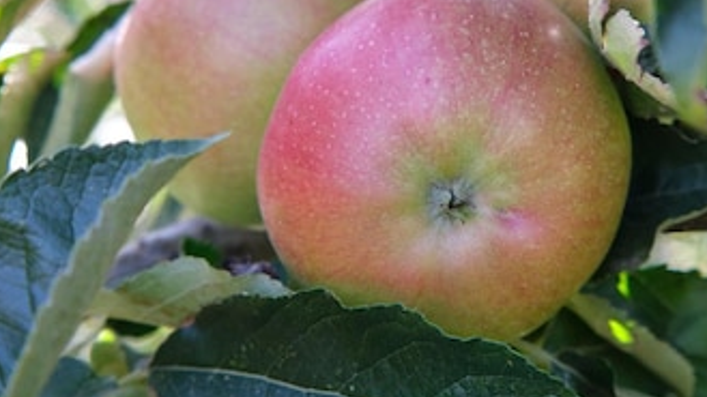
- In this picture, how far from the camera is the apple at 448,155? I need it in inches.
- 16.5 in from the camera.
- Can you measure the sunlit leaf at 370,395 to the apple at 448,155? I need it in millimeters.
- 51 mm or so.
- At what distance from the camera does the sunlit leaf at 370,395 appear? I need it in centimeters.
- It's about 40.3 cm away.
